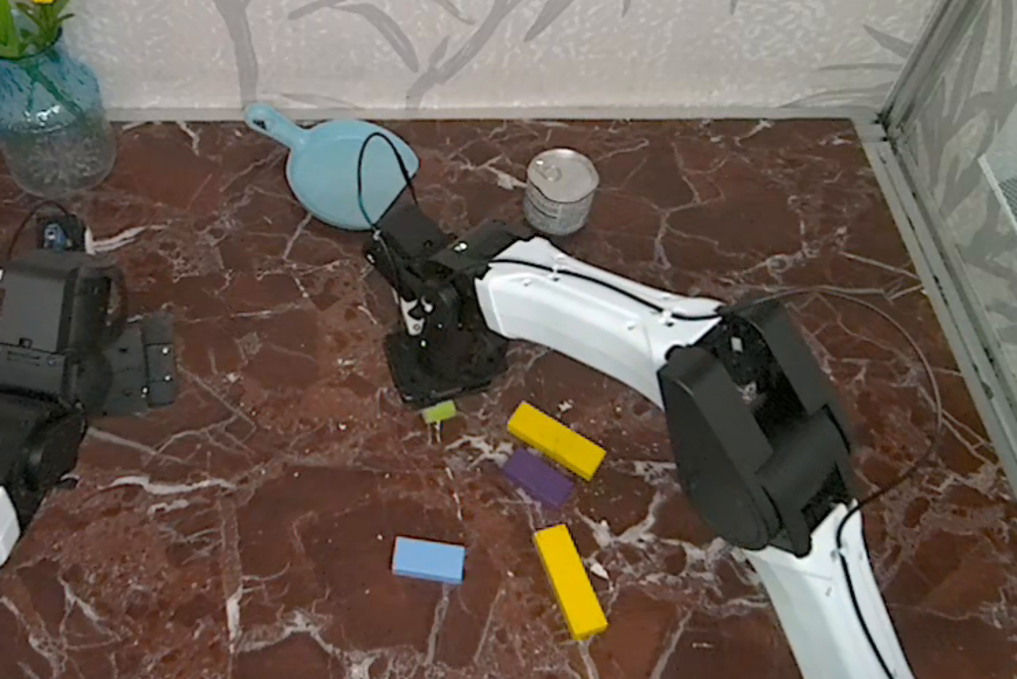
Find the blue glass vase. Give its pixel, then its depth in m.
(51, 120), 1.074 m
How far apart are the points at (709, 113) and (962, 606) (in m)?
0.615
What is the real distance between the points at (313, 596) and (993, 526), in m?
0.613
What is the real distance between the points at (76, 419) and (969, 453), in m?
0.830
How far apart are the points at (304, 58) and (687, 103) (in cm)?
48.7
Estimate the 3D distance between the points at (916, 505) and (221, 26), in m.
0.868
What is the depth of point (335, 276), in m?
1.091
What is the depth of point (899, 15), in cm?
117.4
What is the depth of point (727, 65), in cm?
123.0
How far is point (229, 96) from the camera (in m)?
1.256
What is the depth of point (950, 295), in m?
1.110
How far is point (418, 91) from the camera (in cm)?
125.1
